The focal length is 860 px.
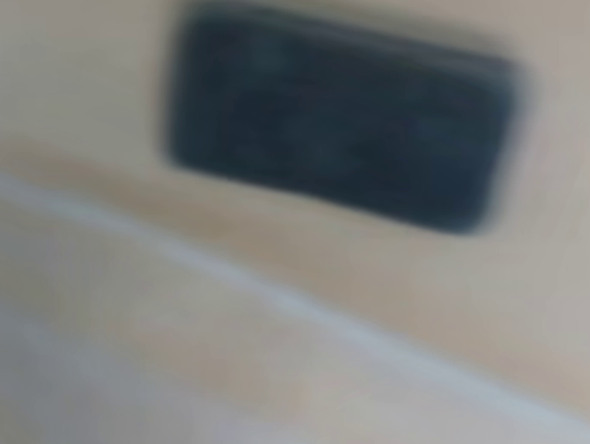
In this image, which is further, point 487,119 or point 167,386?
point 167,386

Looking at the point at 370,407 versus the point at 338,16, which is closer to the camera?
the point at 338,16

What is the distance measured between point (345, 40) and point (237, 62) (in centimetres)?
3.8

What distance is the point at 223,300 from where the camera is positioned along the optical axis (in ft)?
1.07

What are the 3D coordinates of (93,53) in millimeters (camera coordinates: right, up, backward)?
(-70, 59, -309)

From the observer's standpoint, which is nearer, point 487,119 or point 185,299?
point 487,119

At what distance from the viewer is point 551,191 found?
0.28m

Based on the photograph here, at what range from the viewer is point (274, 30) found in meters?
0.29

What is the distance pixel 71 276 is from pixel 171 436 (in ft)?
0.25

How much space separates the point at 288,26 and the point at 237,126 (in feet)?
0.13

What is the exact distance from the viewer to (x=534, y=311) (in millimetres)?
299

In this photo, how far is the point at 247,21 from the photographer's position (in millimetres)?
291

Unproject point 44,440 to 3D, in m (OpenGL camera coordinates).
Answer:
(-0.104, -0.090, -0.364)

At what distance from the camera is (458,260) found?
30.0 centimetres

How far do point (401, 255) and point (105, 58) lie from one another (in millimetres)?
125

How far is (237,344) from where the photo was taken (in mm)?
330

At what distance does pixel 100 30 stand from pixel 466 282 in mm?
154

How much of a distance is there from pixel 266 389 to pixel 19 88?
5.66 inches

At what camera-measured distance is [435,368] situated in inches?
12.36

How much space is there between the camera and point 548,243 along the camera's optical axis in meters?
0.29

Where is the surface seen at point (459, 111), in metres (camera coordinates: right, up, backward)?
(0.054, 0.036, -0.283)
